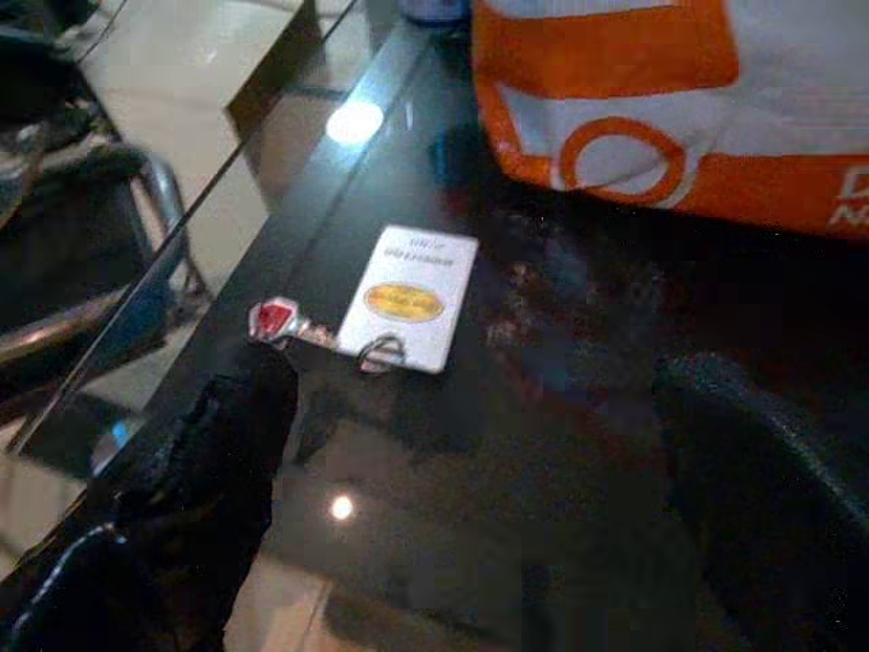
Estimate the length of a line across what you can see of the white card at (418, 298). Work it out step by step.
Actual size ≈ 5.1 cm
Edge pixels: (359, 282), (459, 309)
Apparent size = √((459 − 359)² + (309 − 282)²) = 104 px
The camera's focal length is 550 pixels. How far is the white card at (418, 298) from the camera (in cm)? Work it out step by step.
Depth = focal length × actual size ÷ apparent size = 550 × 5.1 ÷ 104 = 27.0 cm
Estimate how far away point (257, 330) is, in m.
0.257
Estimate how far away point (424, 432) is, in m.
0.232
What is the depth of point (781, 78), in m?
0.202
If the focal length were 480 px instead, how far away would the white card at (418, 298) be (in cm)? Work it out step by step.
Depth = focal length × actual size ÷ apparent size = 480 × 5.1 ÷ 104 = 23.5 cm
